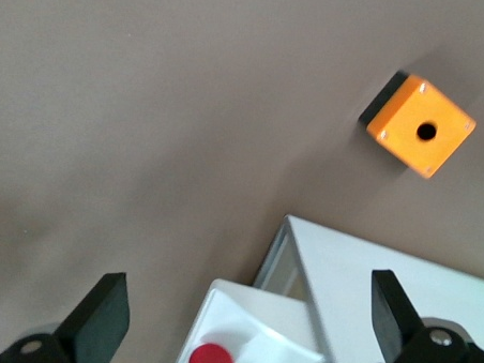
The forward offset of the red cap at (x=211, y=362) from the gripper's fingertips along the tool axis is 158 mm.
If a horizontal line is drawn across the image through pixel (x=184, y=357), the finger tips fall above it.
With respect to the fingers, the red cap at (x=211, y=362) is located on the left.
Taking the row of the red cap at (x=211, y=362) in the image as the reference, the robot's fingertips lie above it.
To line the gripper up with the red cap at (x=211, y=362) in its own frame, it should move 41 mm left and 152 mm down.
